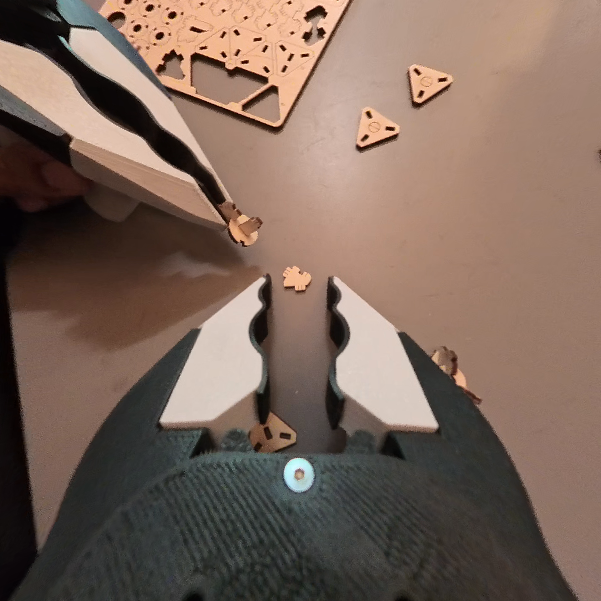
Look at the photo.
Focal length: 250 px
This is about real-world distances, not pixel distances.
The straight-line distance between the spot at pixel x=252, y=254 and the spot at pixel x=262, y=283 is 4.8 centimetres.
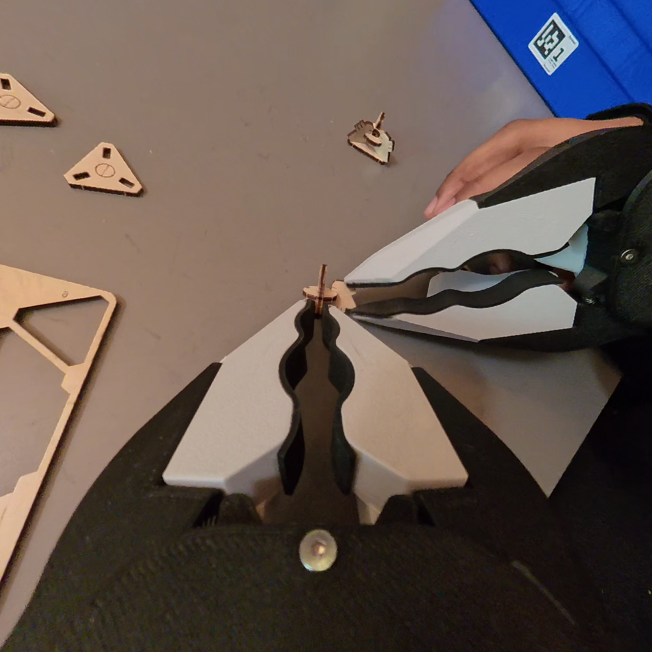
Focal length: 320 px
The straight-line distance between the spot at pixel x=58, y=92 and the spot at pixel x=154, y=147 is 4.8 centimetres.
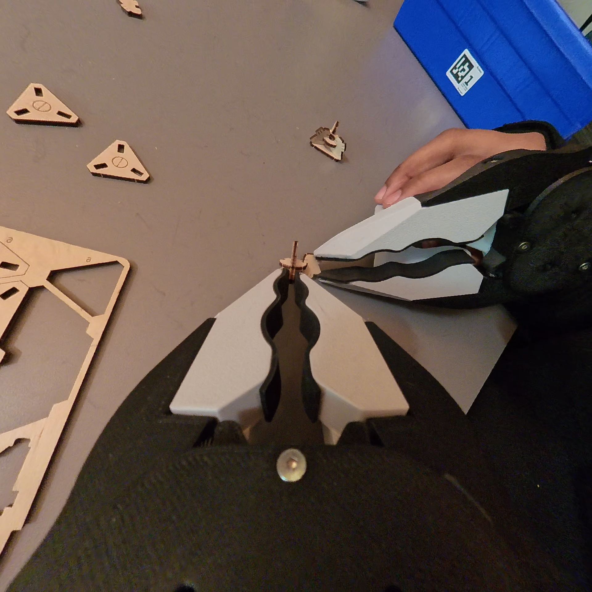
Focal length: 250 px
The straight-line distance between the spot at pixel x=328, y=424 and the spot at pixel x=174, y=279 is 11.3 centimetres.
